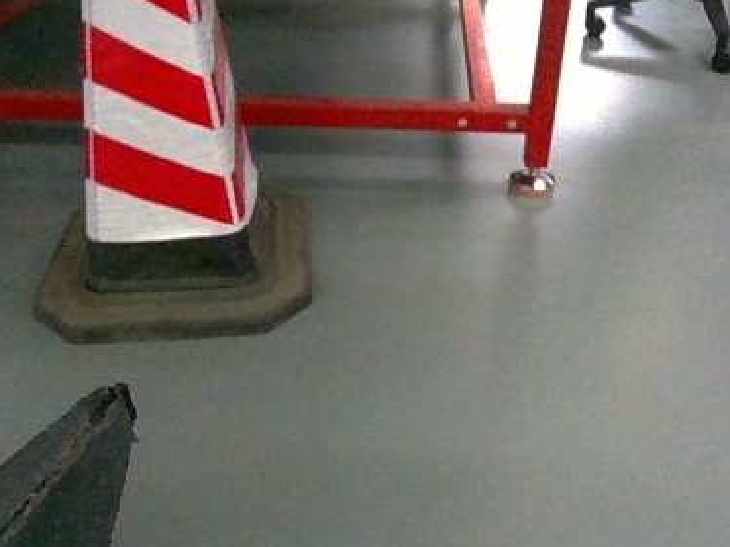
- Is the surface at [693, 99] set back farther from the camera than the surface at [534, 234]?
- yep
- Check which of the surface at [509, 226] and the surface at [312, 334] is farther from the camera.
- Probably the surface at [509, 226].
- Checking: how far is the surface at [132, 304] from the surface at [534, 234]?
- Best guess: 0.61 meters.
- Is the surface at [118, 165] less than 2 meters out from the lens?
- yep
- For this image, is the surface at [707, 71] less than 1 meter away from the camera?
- nope
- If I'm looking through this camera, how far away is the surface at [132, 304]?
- Around 1.02 meters.
